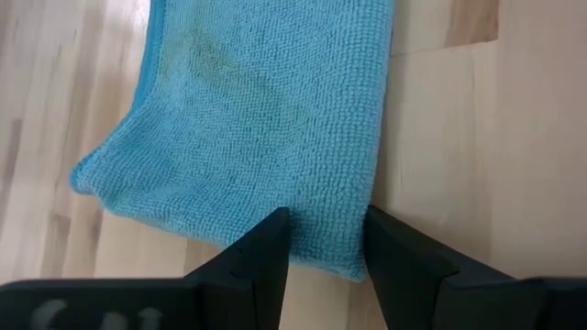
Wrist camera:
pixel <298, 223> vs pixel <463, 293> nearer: pixel <463, 293>
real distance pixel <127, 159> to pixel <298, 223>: 9.3 cm
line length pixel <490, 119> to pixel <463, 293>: 5.2 cm
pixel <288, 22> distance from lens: 12.1 cm
